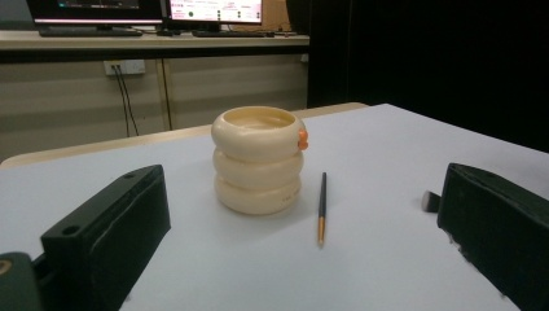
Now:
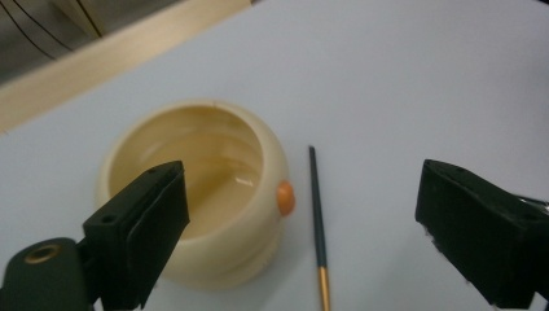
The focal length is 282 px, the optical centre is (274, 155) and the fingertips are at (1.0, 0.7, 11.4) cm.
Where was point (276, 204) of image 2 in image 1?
[296, 139]
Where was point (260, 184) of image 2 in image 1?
[288, 126]
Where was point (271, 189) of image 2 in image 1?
[294, 131]
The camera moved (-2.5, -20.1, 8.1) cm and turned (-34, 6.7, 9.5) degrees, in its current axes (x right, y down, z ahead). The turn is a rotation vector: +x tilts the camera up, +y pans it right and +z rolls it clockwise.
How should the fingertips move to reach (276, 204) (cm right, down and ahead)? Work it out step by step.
Same point in image 1: (296, 139)
Lens distortion: small
Without the rotation = (296, 139) rotated by (34, -6.7, -9.5) degrees = (243, -60)
Disparity in y = -60 - 204 = -264 px
Pixels from centre = -60 - 155 = -215 px
Depth = (focal length * move down - pixels from centre * move ahead) / disparity = (282 * (-20.1) - (-215) * 8.1) / (-264) = (-5668.2 - (-1741.5)) / (-264) = -3926.7 / (-264) = 14.9 cm
Right of the camera = (x - centre x) * depth / focal length = (276 - 274) * 14.9 / 282 = 0.1 cm
Down from the camera = (y - centre y) * depth / focal length = (204 - 155) * 14.9 / 282 = 2.6 cm
From the fingertips = (right, down, depth) - fingertips = (0.1, 2.6, 14.9) - (1.0, 0.7, 11.4) = (-0.9, 1.9, 3.5) cm
Between the fingers? no
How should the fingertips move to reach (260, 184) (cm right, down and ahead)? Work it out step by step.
Same point in image 1: (288, 126)
Lens distortion: small
Without the rotation = (288, 126) rotated by (34, -6.7, -9.5) degrees = (230, -80)
Disparity in y = -80 - 184 = -264 px
Pixels from centre = -80 - 155 = -235 px
Depth = (focal length * move down - pixels from centre * move ahead) / disparity = (282 * (-20.1) - (-235) * 8.1) / (-264) = (-5668.2 - (-1903.5)) / (-264) = -3764.7 / (-264) = 14.3 cm
Right of the camera = (x - centre x) * depth / focal length = (260 - 274) * 14.3 / 282 = -0.7 cm
Down from the camera = (y - centre y) * depth / focal length = (184 - 155) * 14.3 / 282 = 1.5 cm
From the fingertips = (right, down, depth) - fingertips = (-0.7, 1.5, 14.3) - (1.0, 0.7, 11.4) = (-1.7, 0.8, 2.9) cm
Between the fingers? no
